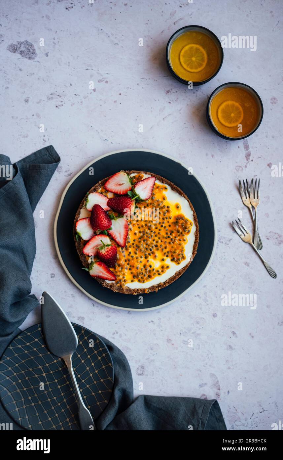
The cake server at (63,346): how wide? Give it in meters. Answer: About 0.050 meters.
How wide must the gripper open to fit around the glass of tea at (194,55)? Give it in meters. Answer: I'd estimate 0.104 meters.
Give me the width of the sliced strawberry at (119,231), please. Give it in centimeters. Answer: Looks like 3.5 centimeters.
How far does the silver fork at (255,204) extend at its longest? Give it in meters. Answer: It measures roughly 0.130 meters.
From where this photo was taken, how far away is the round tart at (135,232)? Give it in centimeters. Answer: Estimated at 108.8 centimeters.
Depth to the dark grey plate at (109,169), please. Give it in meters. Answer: Maybe 1.119 meters.
